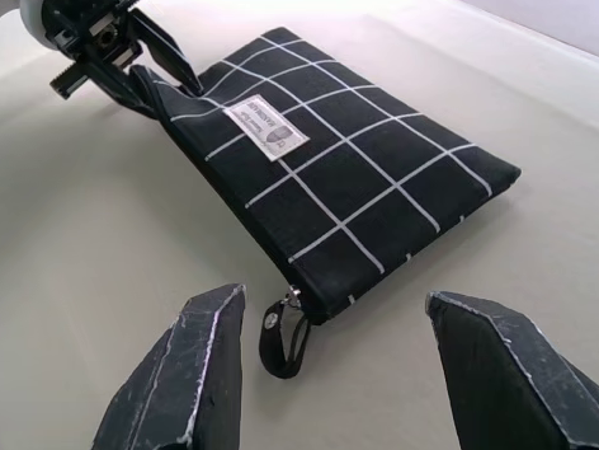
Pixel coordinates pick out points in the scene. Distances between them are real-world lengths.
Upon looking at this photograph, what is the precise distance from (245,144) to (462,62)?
0.439ft

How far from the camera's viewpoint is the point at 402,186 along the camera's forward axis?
0.227 meters

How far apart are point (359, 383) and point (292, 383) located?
27 millimetres

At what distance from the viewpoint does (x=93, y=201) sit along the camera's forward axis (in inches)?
11.27

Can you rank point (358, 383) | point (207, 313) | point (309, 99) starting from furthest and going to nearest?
1. point (309, 99)
2. point (358, 383)
3. point (207, 313)

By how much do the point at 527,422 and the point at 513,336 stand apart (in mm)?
13

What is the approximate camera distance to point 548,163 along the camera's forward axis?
230 mm

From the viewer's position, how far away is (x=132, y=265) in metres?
0.253

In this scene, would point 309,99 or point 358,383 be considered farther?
point 309,99

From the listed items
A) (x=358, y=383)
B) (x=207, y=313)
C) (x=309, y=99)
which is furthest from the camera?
(x=309, y=99)

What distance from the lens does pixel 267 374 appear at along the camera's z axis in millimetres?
201

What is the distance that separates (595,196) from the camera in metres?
0.214

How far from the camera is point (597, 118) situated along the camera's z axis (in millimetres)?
241

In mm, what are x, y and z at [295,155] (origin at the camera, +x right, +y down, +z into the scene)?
(-2, -34, 250)

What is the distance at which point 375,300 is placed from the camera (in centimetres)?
21.0

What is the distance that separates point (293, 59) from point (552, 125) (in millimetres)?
155

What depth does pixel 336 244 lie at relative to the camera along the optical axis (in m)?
0.213

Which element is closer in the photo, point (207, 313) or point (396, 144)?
point (207, 313)

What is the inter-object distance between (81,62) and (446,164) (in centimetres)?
22.7

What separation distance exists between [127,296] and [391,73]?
19.3 cm

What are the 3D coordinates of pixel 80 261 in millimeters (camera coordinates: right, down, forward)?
(-115, 19, 263)

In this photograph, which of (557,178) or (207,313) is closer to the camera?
(207,313)

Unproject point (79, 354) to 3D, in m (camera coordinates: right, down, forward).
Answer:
(-0.102, 0.059, 0.228)
